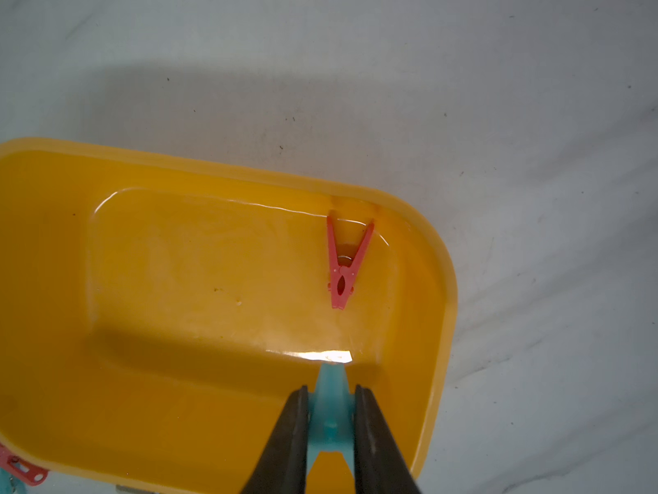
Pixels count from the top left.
the teal clothespin seen at [332, 376] vs the yellow storage box seen at [31, 299] closest: the teal clothespin
point [635, 185] z distance from camera: 6.7 in
3D dist the yellow storage box seen at [31, 299] to the teal clothespin seen at [332, 376]: 7.9 in
